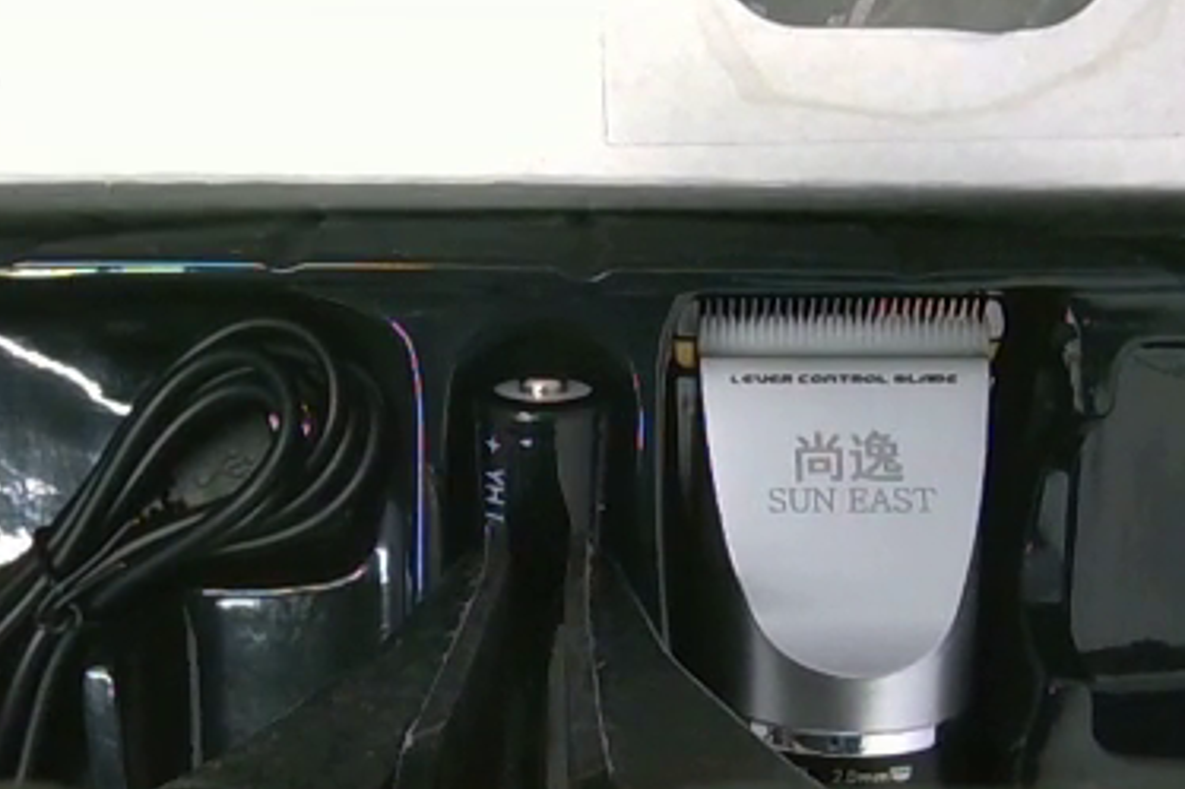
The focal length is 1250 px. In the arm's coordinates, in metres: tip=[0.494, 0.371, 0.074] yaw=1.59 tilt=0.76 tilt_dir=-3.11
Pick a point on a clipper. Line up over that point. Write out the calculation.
Clipper: pixel (844, 407)
Spot straight below the gripper: (537, 570)
Gap right in the picture ≈ 0.039 m
Gap up in the picture ≈ 0.018 m
Picture right, in the arm's axes = (cos(yaw), sin(yaw)) = (cos(1.59), sin(1.59)) = (-0.019, 1.000)
Picture up, in the arm's axes = (-sin(yaw), cos(yaw)) = (-1.000, -0.019)
Move = gap right * picture right + gap up * picture up = 0.039 * (-0.019, 1.000) + 0.018 * (-1.000, -0.019) = (-0.019, 0.039) m
Goal = tip + move = (0.494, 0.371) + (-0.019, 0.039) = (0.475, 0.410) m
Distance to move = sqrt((-0.019)^2 + 0.039^2) = 0.043 m
Lined up to begin with (within 0.02 m)? 0.043 >= 0.02, so no
